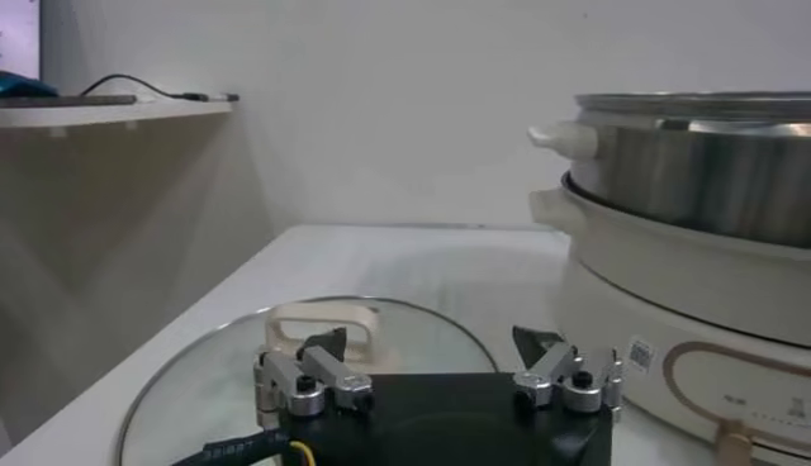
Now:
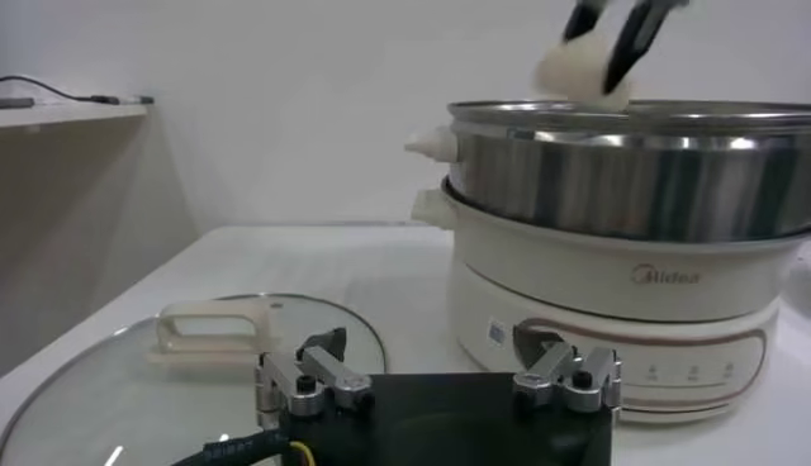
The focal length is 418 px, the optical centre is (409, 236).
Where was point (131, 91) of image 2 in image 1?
[218, 89]
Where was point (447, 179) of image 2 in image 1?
[569, 176]
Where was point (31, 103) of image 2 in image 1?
[133, 99]
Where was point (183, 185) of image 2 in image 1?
[262, 182]
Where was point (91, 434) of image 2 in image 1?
[203, 438]
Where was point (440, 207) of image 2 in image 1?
[565, 208]
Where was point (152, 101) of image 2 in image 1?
[237, 99]
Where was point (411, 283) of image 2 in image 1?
[506, 290]
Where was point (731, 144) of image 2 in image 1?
out of view
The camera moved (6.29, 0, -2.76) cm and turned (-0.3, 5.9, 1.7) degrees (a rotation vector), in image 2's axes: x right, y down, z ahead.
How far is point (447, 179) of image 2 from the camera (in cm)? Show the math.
In image 1: (569, 176)
Lens distortion: small
With the camera's turn undone = (569, 176) rotated by (0.3, -5.9, -1.7) degrees = (520, 172)
Disparity in x = 520 − 447 = 73 px
Pixels from centre = 520 − 409 = 111 px
Depth = (focal length × move right − pixels from centre × move ahead) ÷ disparity = (418 × 6.29 − 111 × (-2.76)) ÷ 73 = (2629.22 − (-306.36)) ÷ 73 = 2935.58 ÷ 73 = 40.2 cm
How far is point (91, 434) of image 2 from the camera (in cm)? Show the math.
In image 1: (203, 438)
Lens distortion: small
With the camera's turn undone = (203, 438) rotated by (0.3, -5.9, -1.7) degrees = (154, 454)
Disparity in x = 154 − 91 = 63 px
Pixels from centre = 154 − 409 = -255 px
Depth = (focal length × move right − pixels from centre × move ahead) ÷ disparity = (418 × 6.29 − (-255) × (-2.76)) ÷ 63 = (2629.22 − 703.8) ÷ 63 = 1925.42 ÷ 63 = 30.6 cm
